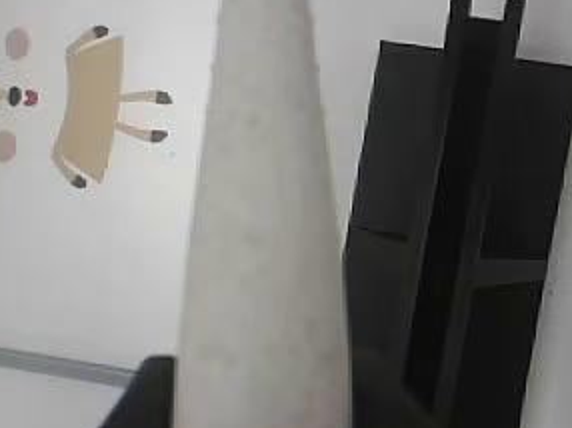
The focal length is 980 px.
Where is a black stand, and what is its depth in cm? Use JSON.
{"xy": [469, 125], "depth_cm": 26.9}
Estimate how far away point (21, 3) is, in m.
0.412
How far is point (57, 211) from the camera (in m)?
0.412
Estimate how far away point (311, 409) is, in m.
0.096
